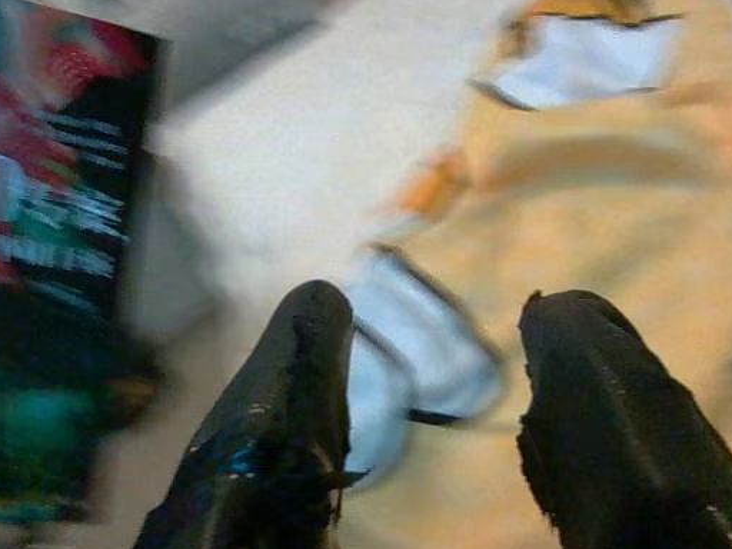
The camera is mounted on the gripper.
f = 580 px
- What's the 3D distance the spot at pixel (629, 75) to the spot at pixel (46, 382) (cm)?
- ~33.8 cm
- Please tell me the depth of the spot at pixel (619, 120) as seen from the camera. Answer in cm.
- Close to 28.6 cm.
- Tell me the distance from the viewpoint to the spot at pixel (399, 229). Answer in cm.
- Estimated at 36.3 cm.
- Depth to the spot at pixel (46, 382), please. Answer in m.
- Looks like 0.244 m.
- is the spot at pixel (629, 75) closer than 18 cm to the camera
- no
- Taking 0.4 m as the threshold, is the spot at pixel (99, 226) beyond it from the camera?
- no
